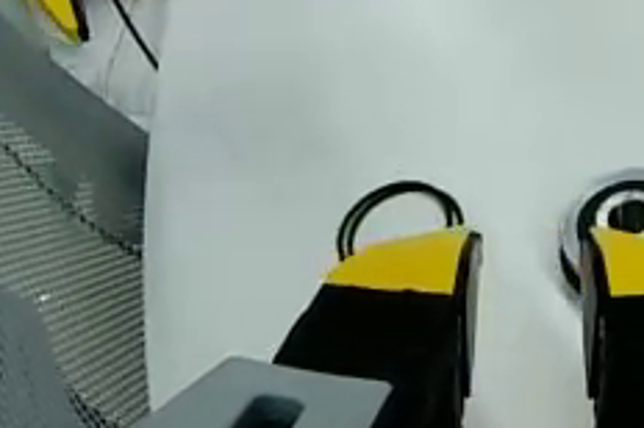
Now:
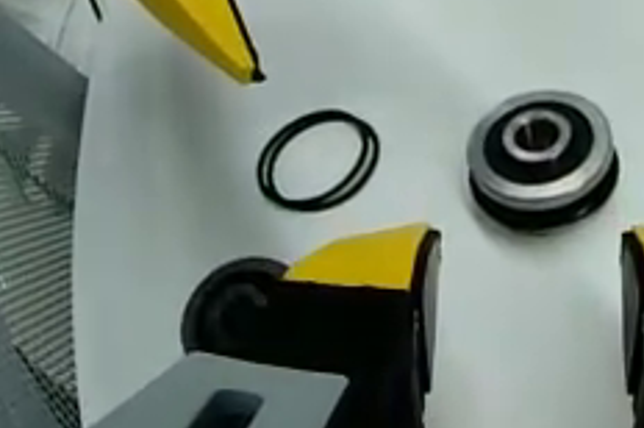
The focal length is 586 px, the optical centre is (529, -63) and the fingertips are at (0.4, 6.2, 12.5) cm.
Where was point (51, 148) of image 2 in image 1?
[93, 190]
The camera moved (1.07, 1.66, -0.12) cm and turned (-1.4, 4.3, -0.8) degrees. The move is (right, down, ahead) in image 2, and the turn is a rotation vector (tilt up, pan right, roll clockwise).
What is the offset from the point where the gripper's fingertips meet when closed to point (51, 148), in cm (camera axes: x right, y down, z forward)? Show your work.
In image 1: (93, 190)
Lens distortion: too large to triangulate
Estimated depth ≈ 20.6 cm
Right of the camera ≈ -23.9 cm
Down from the camera ≈ 10.5 cm
Offset = (right, down, depth) - fingertips = (-23.9, 10.5, 20.6) - (0.4, 6.2, 12.5) = (-24.3, 4.3, 8.1) cm
Would closing now pinch that exact spot? no
